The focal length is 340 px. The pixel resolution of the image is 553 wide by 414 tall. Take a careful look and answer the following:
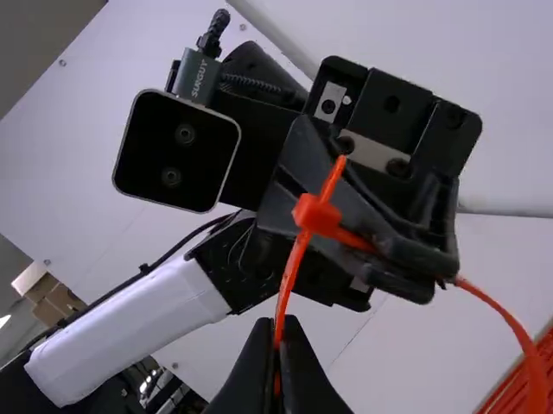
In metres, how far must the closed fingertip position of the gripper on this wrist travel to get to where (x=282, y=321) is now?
0.013

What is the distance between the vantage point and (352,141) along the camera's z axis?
0.411 ft

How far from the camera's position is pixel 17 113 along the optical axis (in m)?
0.783

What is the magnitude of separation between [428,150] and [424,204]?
0.032 meters

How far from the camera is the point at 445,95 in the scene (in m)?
0.582

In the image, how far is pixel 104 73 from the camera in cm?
79.6

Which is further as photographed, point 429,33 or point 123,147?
point 429,33

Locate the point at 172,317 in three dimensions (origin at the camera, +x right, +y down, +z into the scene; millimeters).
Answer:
(-78, 80, 252)

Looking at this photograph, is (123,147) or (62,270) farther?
(62,270)

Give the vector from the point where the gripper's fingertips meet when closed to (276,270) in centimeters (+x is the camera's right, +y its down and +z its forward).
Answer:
(-0.1, -1.0, 4.9)

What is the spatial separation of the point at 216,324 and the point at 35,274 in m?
2.564

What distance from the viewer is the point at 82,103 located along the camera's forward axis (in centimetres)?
79.3

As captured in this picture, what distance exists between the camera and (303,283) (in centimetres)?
15.4

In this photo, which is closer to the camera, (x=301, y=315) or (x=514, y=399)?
(x=514, y=399)

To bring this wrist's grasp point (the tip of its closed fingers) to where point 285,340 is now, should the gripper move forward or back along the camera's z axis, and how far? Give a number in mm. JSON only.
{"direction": "back", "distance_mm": 19}

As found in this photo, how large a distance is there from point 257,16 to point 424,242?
3.009 ft

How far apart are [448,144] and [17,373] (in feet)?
1.104

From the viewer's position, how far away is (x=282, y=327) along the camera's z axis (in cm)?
8.2

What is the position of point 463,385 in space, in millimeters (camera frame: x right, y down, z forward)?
(280, 263, 505)

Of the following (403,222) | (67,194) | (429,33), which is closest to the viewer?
(403,222)

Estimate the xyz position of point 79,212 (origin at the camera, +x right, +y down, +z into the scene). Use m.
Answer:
(-0.468, 0.004, 0.796)

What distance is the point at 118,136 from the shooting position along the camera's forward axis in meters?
0.801

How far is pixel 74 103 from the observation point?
792mm

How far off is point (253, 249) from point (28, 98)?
2.970 feet

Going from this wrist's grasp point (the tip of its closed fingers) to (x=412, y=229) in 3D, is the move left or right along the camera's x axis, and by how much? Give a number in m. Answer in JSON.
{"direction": "right", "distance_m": 0.029}

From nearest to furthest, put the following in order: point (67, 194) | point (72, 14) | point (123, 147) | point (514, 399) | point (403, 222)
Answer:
point (403, 222) < point (123, 147) < point (514, 399) < point (67, 194) < point (72, 14)

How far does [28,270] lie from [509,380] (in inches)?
126.40
